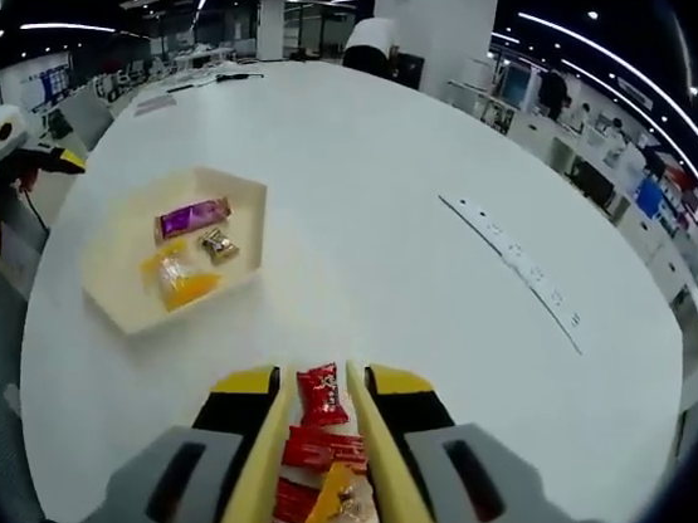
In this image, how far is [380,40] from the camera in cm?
146.9

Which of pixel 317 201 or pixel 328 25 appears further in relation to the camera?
pixel 328 25

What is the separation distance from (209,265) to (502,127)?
11.138 ft

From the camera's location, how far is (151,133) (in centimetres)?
42.6

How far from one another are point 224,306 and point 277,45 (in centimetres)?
676.6

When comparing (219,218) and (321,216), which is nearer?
(219,218)

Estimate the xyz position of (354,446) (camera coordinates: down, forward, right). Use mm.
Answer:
(113, 134, 6)

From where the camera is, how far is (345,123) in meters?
0.509

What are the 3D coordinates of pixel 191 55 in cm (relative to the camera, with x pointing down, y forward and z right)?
(-399.0, 327.2, -293.5)

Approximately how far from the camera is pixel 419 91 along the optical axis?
226.4 centimetres

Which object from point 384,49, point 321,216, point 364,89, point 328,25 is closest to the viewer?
point 321,216

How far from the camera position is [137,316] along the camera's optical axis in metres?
0.168

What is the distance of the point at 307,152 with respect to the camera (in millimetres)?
395

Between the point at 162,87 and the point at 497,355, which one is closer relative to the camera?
the point at 497,355

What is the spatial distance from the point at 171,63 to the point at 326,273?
6.809 meters

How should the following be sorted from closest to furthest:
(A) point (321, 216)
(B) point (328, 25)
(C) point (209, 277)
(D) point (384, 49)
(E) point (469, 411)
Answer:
(E) point (469, 411) → (C) point (209, 277) → (A) point (321, 216) → (D) point (384, 49) → (B) point (328, 25)

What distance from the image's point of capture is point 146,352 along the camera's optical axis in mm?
156

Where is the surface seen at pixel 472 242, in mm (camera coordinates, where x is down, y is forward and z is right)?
(-23, 301, 152)

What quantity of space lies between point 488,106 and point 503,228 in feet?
10.363

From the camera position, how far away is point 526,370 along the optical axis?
0.193m

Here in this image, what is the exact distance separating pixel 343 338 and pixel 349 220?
0.141 metres

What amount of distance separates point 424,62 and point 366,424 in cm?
296.3

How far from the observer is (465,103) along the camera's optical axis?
2440 millimetres
